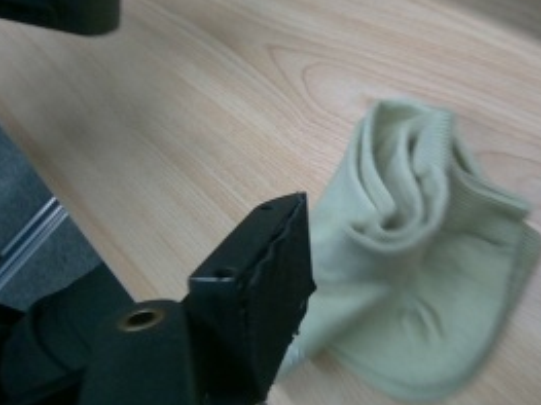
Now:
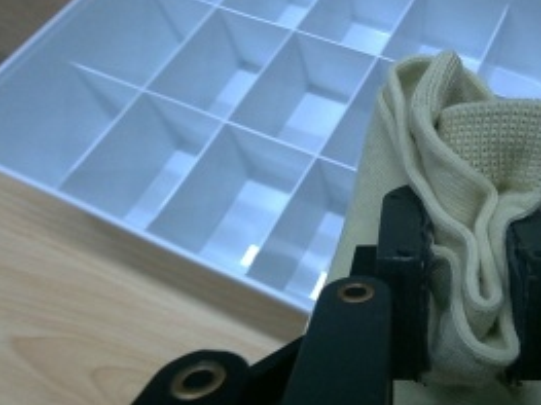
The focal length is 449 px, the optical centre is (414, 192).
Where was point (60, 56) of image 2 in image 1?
out of view
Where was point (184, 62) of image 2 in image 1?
out of view
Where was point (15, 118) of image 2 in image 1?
out of view
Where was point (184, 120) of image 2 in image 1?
out of view
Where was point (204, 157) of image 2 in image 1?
out of view
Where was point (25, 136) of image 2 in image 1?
out of view
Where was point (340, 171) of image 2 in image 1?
out of view
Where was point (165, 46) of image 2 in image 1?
out of view
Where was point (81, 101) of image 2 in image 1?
out of view
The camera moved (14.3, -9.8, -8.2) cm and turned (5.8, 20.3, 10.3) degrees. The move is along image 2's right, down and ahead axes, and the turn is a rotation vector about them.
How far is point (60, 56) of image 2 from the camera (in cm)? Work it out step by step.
Same point in image 1: out of view, so can't triangulate
Estimated depth ≈ 27.6 cm
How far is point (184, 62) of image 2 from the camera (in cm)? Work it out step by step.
Same point in image 1: out of view, so can't triangulate
Estimated depth ≈ 29.1 cm
